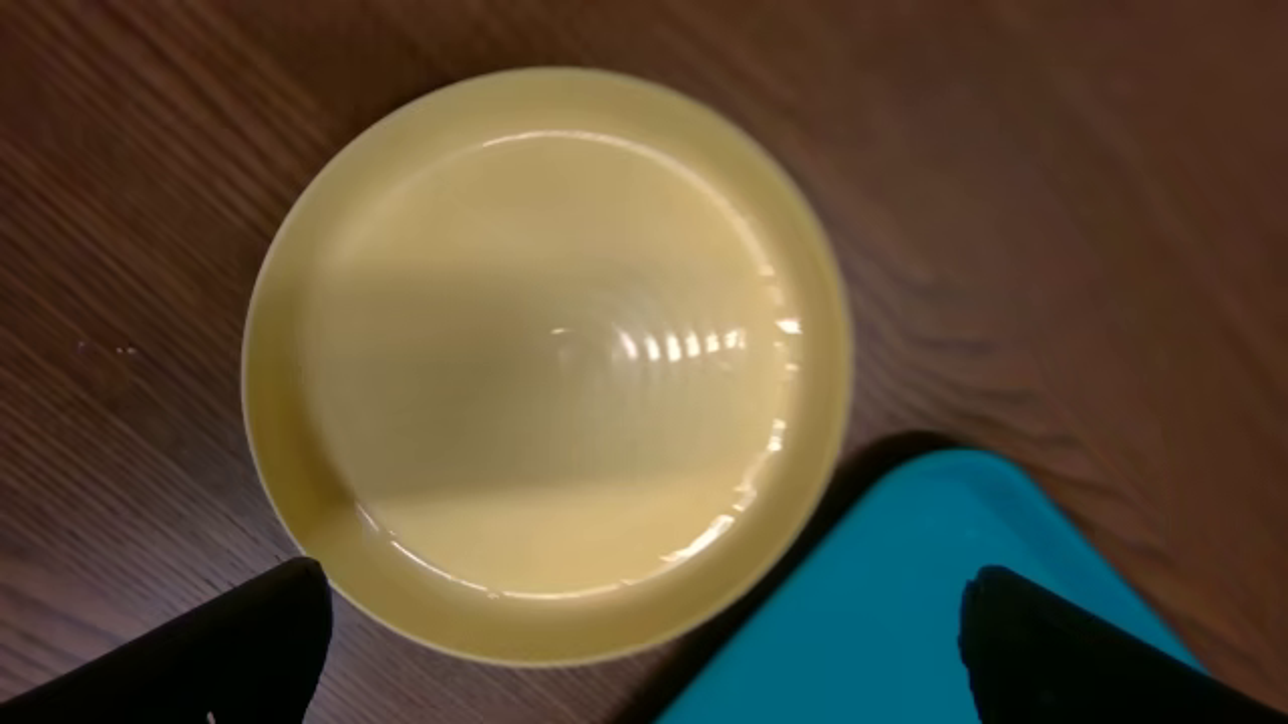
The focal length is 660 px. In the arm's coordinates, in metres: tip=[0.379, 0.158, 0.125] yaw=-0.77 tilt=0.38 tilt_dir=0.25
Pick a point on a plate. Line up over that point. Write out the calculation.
Plate: at (548, 350)
Where the gripper would land: (565, 410)
Error right in the image: about -0.006 m
Error up in the image: about 0.021 m
Image right, in the arm's axes = (cos(yaw), sin(yaw)) = (cos(-0.77), sin(-0.77)) = (0.718, -0.696)
Image up, in the arm's axes = (-sin(yaw), cos(yaw)) = (0.696, 0.718)
Move = error right * image right + error up * image up = -0.006 * (0.718, -0.696) + 0.021 * (0.696, 0.718) = (0.010, 0.019) m
Goal = tip + move = (0.379, 0.158) + (0.010, 0.019) = (0.389, 0.177) m
Length of the move = sqrt(0.010^2 + 0.019^2) = 0.021 m
Lined up before the move (within 0.02 m)? 0.021 >= 0.02, so no
